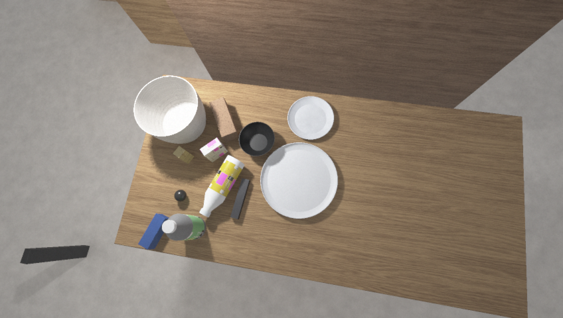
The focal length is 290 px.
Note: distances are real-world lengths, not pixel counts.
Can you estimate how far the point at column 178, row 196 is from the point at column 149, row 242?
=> 14.5 centimeters
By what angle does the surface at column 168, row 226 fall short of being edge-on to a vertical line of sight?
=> 90°
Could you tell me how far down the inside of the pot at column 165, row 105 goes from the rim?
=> 13.0 centimeters
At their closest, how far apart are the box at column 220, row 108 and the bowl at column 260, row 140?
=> 0.9 centimeters
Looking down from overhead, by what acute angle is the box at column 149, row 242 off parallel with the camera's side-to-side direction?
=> 63°
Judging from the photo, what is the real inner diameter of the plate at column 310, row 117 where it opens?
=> 13.7 centimeters
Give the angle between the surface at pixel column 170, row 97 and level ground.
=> 77°
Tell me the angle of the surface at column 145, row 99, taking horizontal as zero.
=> 87°
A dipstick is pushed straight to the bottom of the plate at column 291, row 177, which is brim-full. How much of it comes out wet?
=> 1.2 centimeters
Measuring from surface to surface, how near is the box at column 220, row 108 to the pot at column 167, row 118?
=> 1.9 centimeters
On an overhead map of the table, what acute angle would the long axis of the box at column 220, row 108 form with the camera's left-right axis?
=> 68°
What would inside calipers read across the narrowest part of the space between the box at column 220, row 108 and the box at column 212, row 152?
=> 1.1 centimeters
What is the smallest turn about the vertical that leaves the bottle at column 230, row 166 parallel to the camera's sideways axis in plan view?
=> 61°
